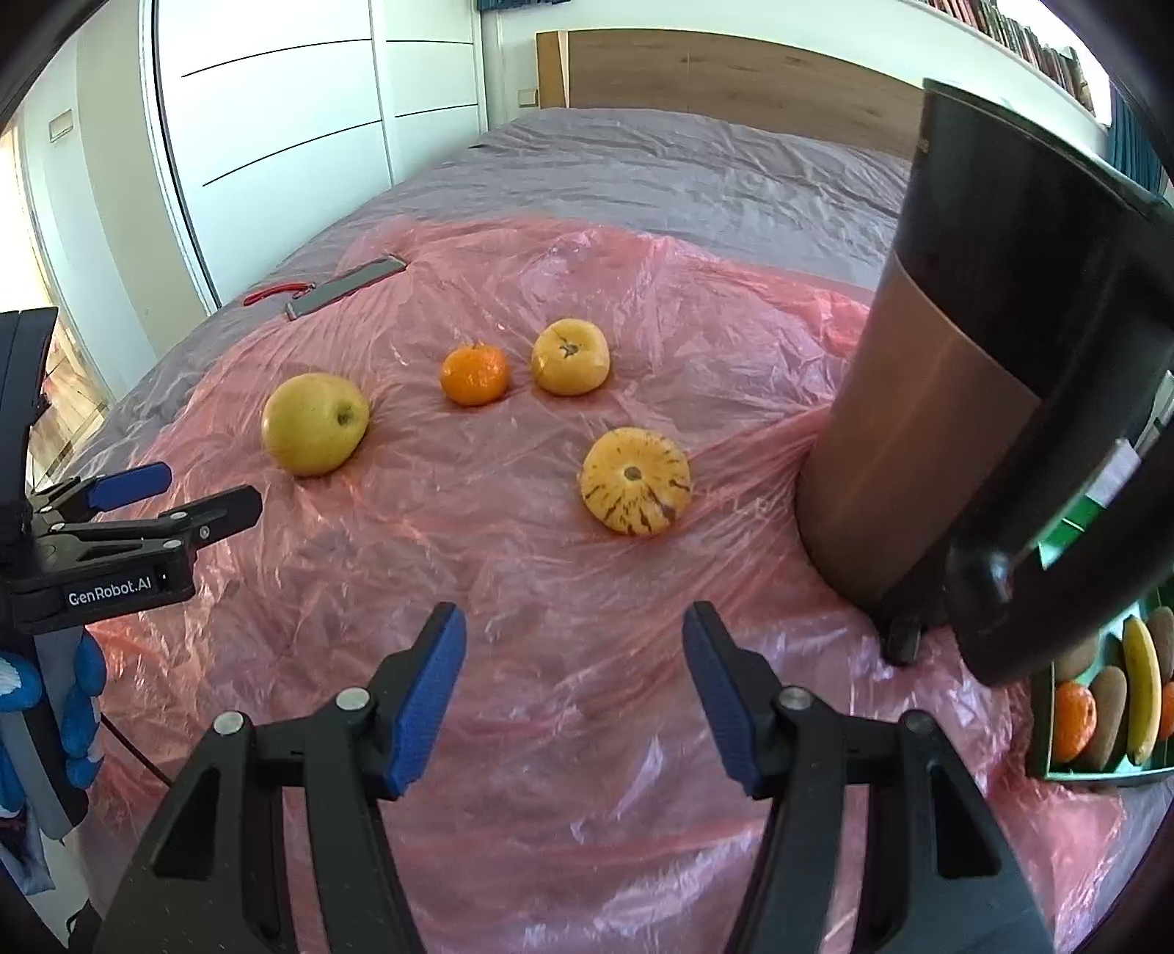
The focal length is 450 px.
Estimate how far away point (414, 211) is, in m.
0.600
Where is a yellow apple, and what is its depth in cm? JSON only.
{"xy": [315, 419], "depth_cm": 24.0}
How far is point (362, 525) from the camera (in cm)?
22.2
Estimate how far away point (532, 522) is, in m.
0.223
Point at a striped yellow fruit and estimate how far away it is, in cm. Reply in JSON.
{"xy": [633, 478], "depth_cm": 20.9}
